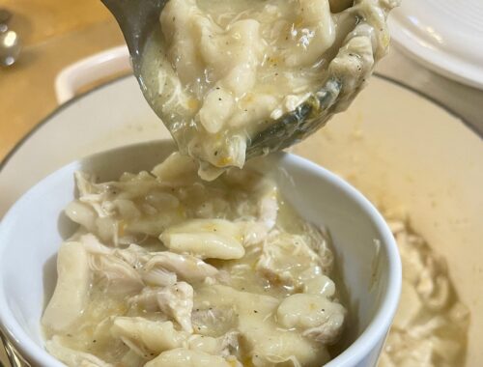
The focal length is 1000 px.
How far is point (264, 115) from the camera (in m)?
0.317
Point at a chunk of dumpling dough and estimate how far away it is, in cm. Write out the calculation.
Location: (69, 288)
Opposite edges: (59, 331), (78, 242)
Size in pixels = √((78 - 59)² + (331 - 242)²) = 91 px
Real size ≈ 2.9 cm
Depth = focal length · real size / size in pixels = 1000 · 2.9 / 91 = 31.9 cm
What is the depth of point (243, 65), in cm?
32.3
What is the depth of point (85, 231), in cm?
34.2
